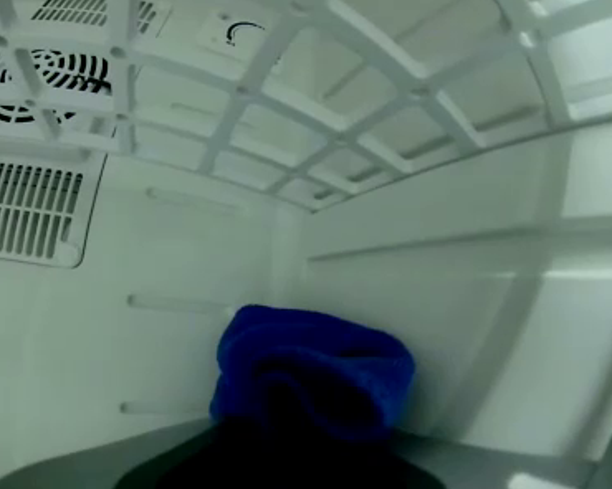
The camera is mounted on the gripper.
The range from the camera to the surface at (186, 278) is 126mm.
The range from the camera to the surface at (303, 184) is 158mm.
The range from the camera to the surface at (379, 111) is 90mm.
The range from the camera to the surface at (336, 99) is 158mm.
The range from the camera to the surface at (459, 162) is 85mm.
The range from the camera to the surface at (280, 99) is 78mm.
